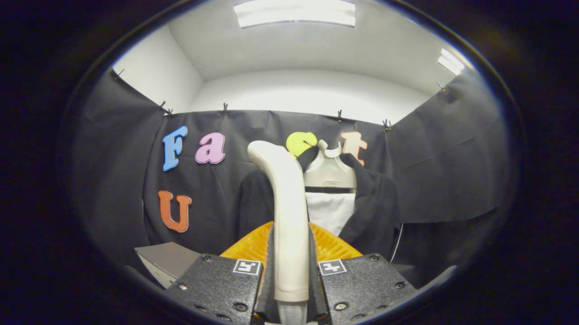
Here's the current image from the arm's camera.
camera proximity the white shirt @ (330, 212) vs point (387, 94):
the white shirt @ (330, 212)
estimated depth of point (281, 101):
101.1 centimetres
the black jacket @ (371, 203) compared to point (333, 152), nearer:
the black jacket @ (371, 203)
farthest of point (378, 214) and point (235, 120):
point (235, 120)
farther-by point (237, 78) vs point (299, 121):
31.1 centimetres
